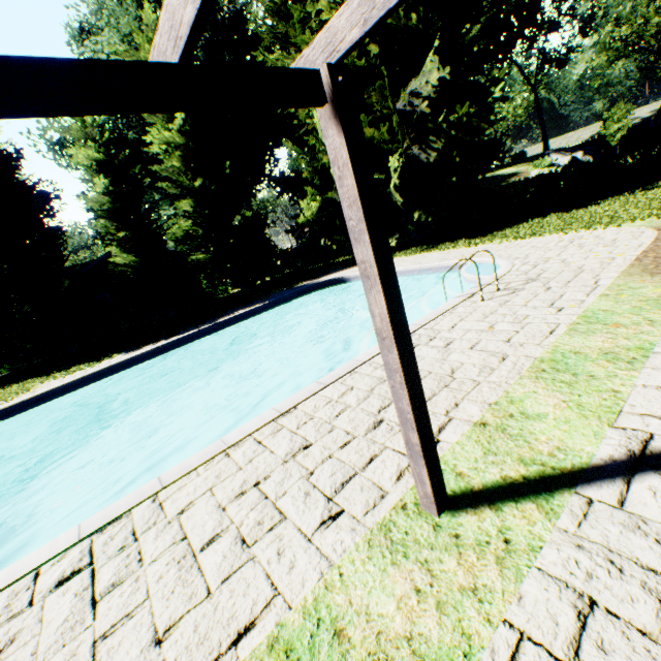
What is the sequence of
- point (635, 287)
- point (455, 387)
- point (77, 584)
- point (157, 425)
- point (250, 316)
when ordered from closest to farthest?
point (77, 584)
point (455, 387)
point (635, 287)
point (157, 425)
point (250, 316)

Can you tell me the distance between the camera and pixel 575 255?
8203 mm

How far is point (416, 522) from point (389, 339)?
1.50 m

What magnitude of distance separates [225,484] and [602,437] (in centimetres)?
364

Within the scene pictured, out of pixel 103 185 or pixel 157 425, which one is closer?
pixel 157 425

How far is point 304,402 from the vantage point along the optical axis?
494 centimetres

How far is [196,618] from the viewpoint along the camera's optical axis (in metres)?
2.32

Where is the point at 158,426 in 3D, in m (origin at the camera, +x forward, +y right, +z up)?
(11.98, -6.23, -3.46)

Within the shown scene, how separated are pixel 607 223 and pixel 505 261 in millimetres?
3992

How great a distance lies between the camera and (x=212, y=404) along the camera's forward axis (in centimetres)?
1218

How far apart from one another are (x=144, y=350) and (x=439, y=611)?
13266mm

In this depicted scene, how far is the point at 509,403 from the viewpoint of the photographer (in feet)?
11.7

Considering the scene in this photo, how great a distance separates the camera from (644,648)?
1568mm

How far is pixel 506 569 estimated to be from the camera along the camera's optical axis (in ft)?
6.75

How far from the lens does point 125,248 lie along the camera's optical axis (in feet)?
61.8

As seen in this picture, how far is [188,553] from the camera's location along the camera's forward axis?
113 inches

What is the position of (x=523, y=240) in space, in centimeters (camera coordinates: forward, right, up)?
(1210, 705, 331)

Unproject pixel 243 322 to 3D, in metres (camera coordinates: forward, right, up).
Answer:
(14.80, -3.91, 0.35)

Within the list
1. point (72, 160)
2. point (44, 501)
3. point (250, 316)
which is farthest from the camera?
point (72, 160)

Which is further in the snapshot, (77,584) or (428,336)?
(428,336)

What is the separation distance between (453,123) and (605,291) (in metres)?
12.3

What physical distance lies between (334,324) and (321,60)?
1453 centimetres
